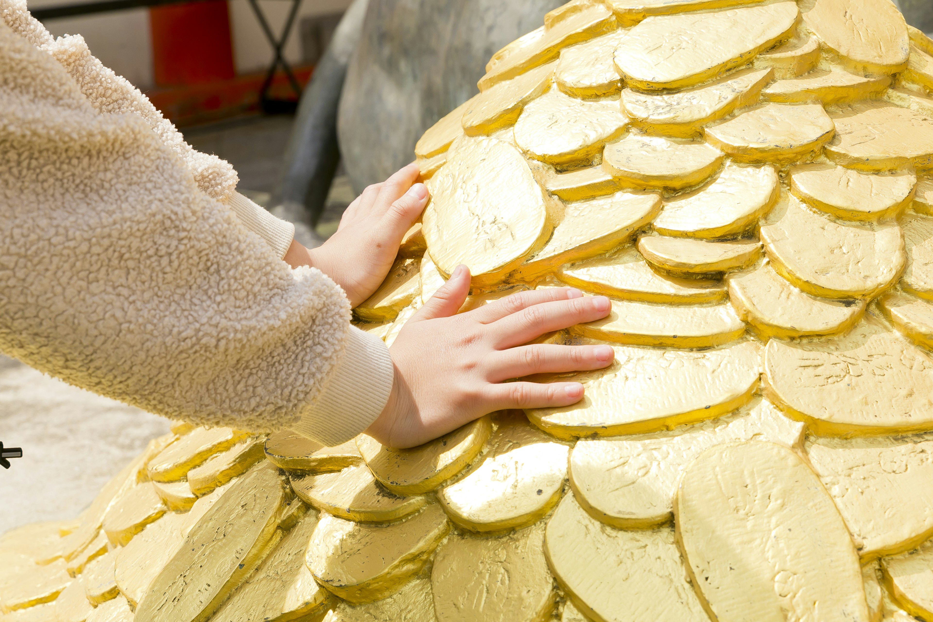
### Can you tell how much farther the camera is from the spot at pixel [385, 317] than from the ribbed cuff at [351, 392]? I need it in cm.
Roughly 13.6 centimetres.

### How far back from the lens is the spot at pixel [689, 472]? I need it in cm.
I'd say 70.1 centimetres.

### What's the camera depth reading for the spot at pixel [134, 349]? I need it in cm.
About 69.3 centimetres from the camera.

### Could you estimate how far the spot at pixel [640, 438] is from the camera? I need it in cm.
Roughly 72.3 centimetres.

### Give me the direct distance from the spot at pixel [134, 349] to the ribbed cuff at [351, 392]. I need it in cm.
roughly 13.7 centimetres

